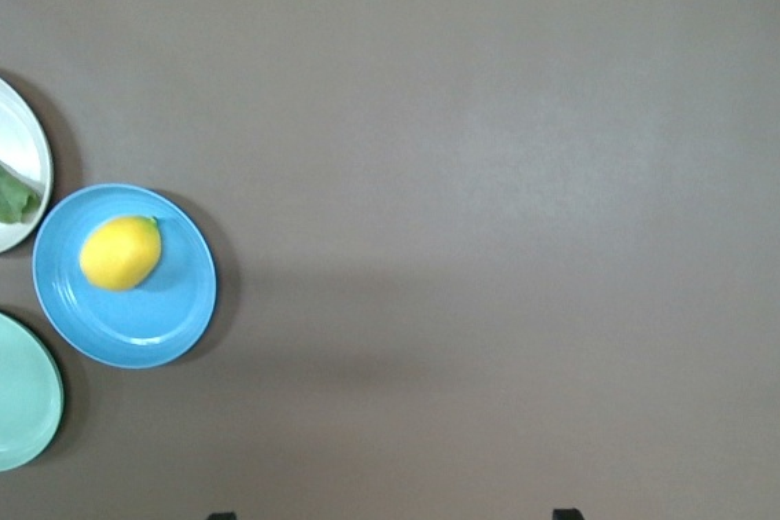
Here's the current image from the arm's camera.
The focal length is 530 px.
Which way should the blue plate @ (142, 323) slide to reach the farther side edge of the photo, left or right? right
If the blue plate @ (142, 323) and the lemon were moved into a crowded drawer, which would need the smaller clear patch, the blue plate @ (142, 323) or the lemon? the lemon
